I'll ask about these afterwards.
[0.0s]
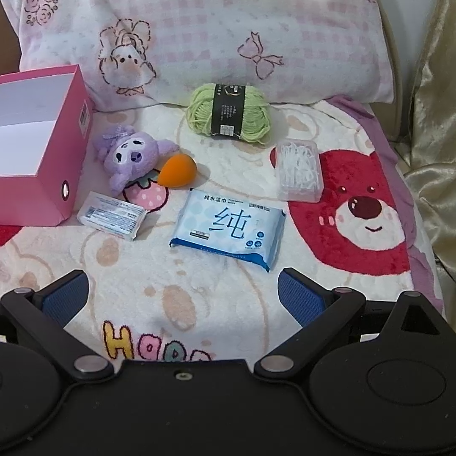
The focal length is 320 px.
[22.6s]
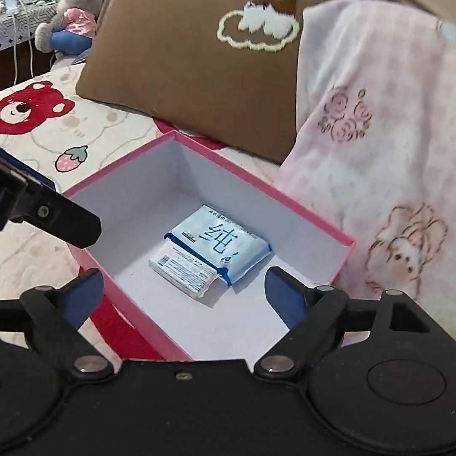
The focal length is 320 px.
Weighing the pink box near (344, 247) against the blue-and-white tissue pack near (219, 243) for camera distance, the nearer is the pink box.
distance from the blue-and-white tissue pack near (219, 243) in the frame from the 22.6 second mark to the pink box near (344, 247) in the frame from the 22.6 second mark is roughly 16.2 cm
